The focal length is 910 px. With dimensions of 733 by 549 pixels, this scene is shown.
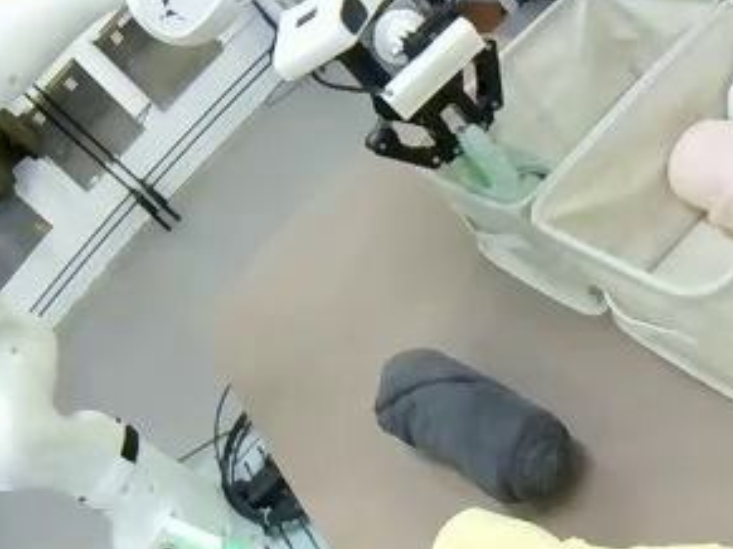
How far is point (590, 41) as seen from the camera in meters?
0.918

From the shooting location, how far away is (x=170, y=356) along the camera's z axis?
345.5 centimetres

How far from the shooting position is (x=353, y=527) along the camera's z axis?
0.810 metres

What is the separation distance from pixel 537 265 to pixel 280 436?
353mm

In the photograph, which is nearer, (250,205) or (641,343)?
(641,343)

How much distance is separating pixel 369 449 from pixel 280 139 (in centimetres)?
336.6

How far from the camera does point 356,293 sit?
1.061m

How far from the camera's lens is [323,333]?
1.057 m

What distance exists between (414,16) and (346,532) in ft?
1.504

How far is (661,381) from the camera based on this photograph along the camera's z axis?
2.222 feet

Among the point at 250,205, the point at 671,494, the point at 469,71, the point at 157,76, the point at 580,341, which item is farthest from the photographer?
the point at 157,76

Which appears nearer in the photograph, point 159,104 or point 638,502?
point 638,502

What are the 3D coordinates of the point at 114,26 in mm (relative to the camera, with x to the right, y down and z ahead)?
(-1253, -1206, 4260)

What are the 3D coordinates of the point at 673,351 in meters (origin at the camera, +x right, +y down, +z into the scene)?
(0.227, 0.056, 0.648)

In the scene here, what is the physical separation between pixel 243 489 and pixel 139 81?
3.567m

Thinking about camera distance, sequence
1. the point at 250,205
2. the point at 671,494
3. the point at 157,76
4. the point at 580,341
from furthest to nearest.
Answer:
the point at 157,76 → the point at 250,205 → the point at 580,341 → the point at 671,494

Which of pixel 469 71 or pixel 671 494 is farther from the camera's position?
pixel 469 71

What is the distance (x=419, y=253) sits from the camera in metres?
1.028

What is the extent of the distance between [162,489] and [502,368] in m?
0.524

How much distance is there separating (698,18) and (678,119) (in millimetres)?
133

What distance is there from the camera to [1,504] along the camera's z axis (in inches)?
149.28

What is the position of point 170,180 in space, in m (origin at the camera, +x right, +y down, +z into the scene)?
(-1.002, -0.482, 4.559)

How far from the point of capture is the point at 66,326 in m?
4.535
